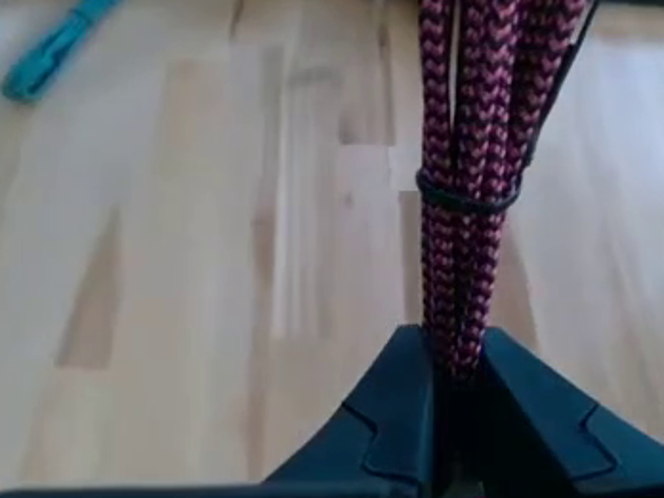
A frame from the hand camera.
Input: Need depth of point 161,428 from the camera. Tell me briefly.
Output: About 371 millimetres from the camera.
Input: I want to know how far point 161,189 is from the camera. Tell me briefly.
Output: Maybe 444 millimetres.
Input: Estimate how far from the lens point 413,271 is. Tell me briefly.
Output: It's about 424 millimetres away.
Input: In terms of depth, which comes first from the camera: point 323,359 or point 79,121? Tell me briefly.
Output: Point 323,359, it seems.
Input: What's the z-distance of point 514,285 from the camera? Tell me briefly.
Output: It's roughly 423 millimetres from the lens.
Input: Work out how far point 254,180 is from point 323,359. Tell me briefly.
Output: About 141 millimetres.
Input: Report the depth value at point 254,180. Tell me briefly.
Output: Roughly 452 millimetres.
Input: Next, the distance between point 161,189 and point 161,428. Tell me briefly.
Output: That's roughly 164 millimetres.
